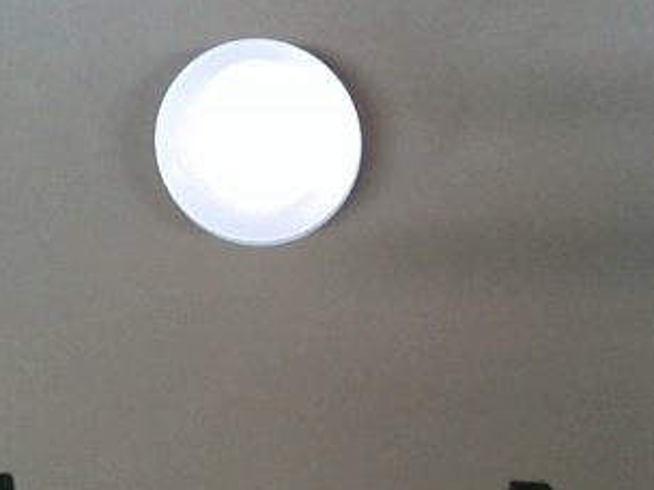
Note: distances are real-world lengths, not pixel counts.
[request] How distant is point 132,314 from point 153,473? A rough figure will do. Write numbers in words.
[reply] eleven centimetres
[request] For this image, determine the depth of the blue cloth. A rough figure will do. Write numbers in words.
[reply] no blue cloth visible
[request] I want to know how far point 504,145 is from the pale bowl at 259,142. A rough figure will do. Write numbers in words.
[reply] fifteen centimetres
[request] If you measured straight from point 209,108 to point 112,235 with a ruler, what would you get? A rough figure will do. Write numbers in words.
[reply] ten centimetres
